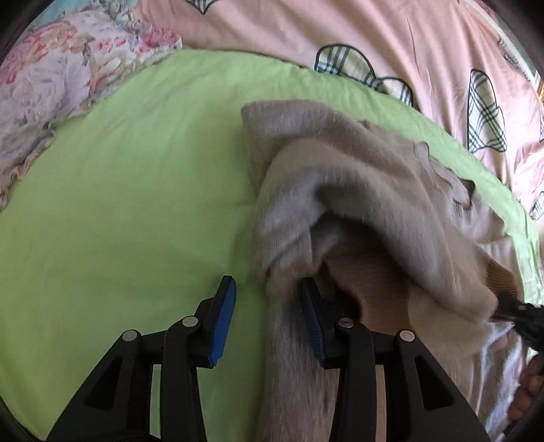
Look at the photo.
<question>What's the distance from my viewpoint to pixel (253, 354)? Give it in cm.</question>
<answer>roughly 9.6cm</answer>
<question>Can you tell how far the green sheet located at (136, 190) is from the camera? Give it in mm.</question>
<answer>roughly 128mm</answer>
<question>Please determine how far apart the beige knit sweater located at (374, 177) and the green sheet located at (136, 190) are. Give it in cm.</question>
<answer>roughly 15.6cm</answer>
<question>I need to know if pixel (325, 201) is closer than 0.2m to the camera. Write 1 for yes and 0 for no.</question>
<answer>1</answer>
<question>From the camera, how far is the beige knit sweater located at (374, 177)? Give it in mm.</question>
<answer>roughly 106mm</answer>
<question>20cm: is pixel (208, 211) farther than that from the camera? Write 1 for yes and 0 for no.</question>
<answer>0</answer>
